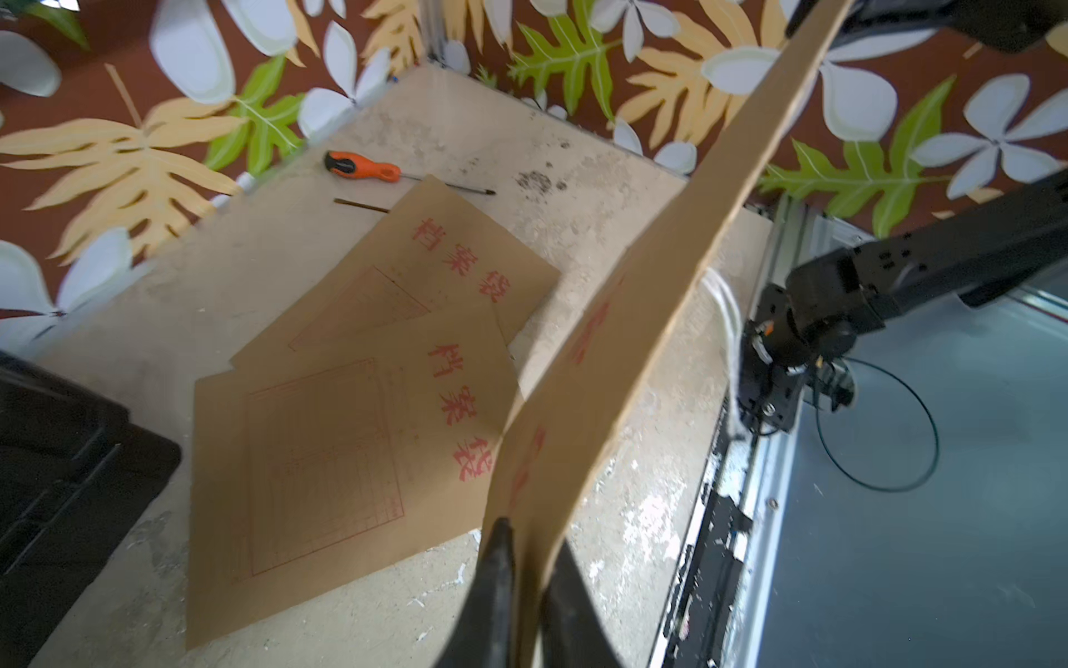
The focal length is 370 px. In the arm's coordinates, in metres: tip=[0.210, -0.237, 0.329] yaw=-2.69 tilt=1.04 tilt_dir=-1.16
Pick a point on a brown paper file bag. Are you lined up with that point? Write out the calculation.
Brown paper file bag: pixel (346, 439)
Where the gripper would land if lowered vertically: (531, 539)
Offset right in the picture ≈ -0.172 m
Offset up in the picture ≈ 0.112 m
Picture right, in the arm's axes = (cos(yaw), sin(yaw)) = (cos(-2.69), sin(-2.69)) = (-0.900, -0.436)
Picture up, in the arm's axes = (-sin(yaw), cos(yaw)) = (0.436, -0.900)
Move = offset right · picture right + offset up · picture up = -0.172 · (-0.900, -0.436) + 0.112 · (0.436, -0.900) = (0.204, -0.026) m
Target = tip + move = (0.210, -0.237) + (0.204, -0.026) = (0.414, -0.263) m
Distance to move = √(0.204² + (-0.026)²) = 0.206 m
Lined up (within 0.02 m)? 0.206 ≥ 0.02, so no
